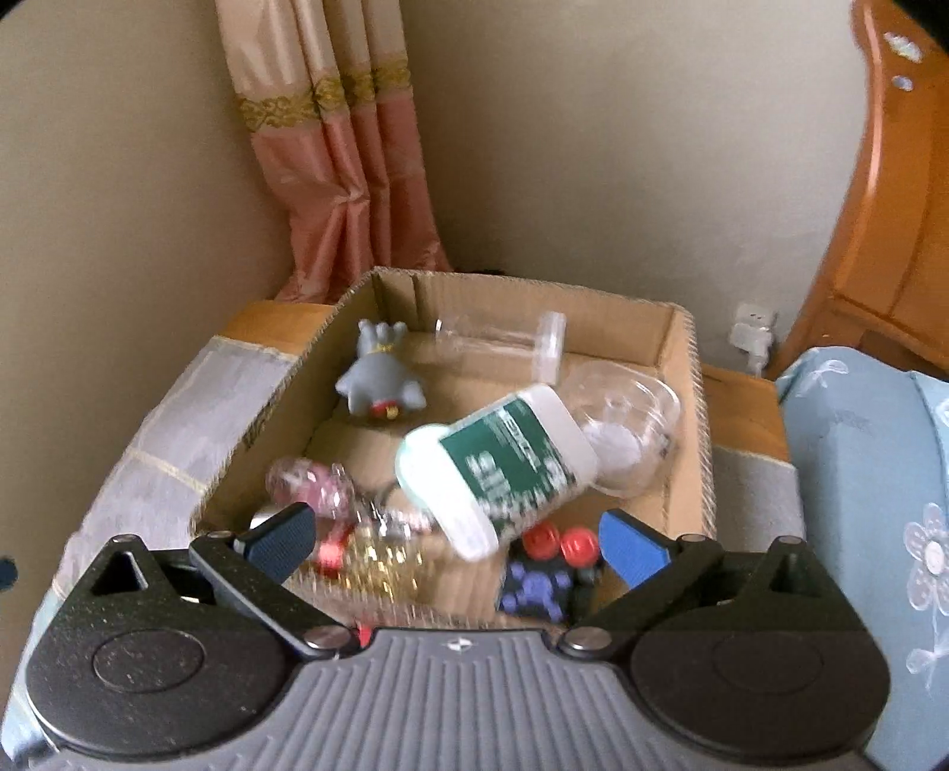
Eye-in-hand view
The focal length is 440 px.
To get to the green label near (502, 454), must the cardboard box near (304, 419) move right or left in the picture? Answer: Right
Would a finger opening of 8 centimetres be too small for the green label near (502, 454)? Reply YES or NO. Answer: NO
